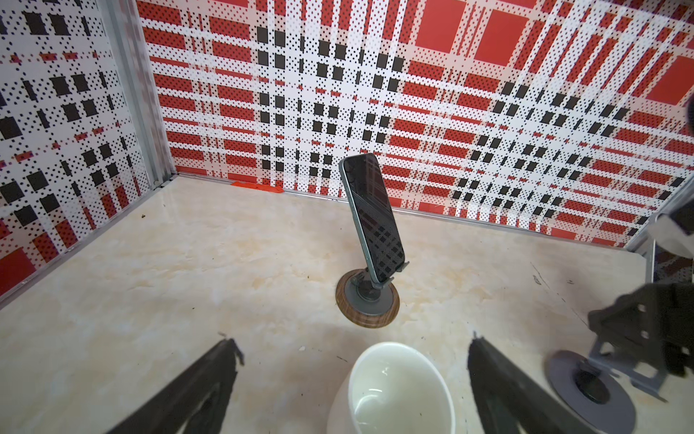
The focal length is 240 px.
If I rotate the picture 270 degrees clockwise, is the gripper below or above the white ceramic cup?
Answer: Below.
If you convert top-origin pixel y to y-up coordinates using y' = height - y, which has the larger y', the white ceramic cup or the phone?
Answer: The phone.
